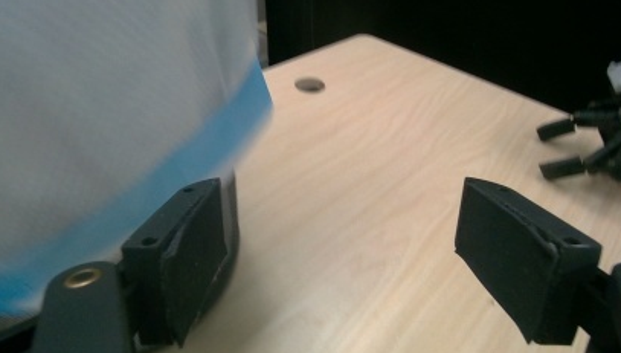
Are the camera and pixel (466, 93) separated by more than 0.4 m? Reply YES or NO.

YES.

